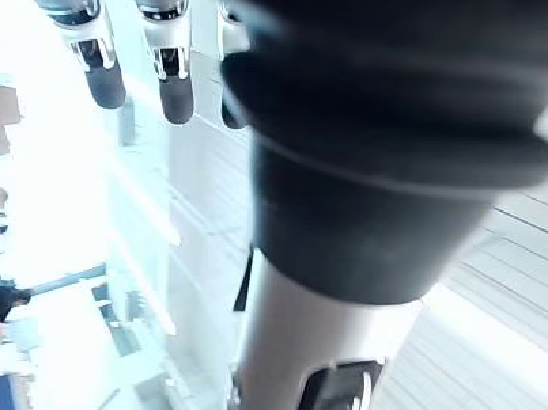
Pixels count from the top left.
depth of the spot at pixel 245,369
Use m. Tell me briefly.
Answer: 0.074 m.
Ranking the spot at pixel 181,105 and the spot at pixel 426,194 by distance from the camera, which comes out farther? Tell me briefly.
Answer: The spot at pixel 181,105.
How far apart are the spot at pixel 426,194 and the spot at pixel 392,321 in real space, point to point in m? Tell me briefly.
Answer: Approximately 0.023 m.
